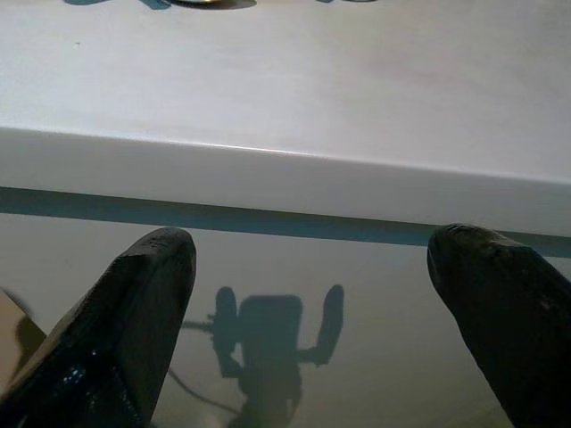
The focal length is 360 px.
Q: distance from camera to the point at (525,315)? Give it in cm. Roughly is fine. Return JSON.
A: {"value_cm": 7}
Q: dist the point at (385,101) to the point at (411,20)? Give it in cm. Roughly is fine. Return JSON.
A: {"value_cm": 14}
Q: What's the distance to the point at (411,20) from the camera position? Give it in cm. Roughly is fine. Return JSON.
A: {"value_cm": 28}
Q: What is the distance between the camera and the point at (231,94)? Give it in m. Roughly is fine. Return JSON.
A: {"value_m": 0.18}
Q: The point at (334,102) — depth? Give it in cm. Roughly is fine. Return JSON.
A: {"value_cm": 19}
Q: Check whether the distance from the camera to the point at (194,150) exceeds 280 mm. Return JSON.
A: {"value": false}
